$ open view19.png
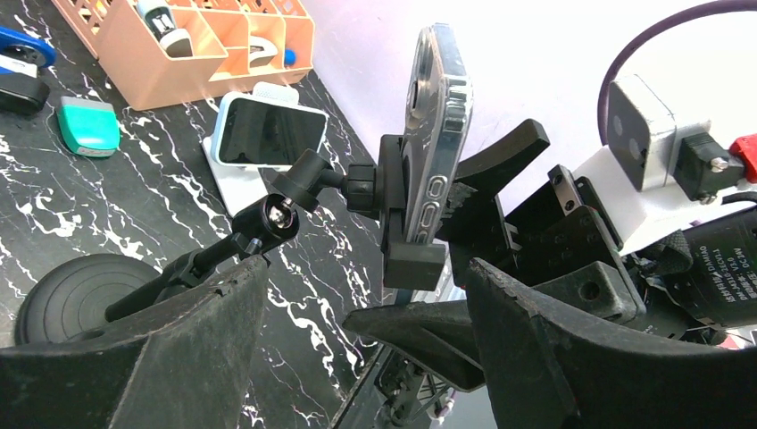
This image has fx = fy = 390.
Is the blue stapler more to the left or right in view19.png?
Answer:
Left.
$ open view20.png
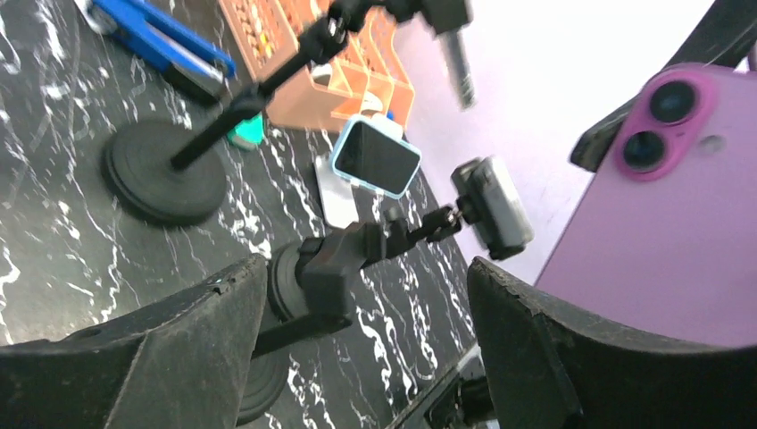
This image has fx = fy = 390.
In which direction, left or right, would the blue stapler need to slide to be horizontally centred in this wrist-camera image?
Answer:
Right.
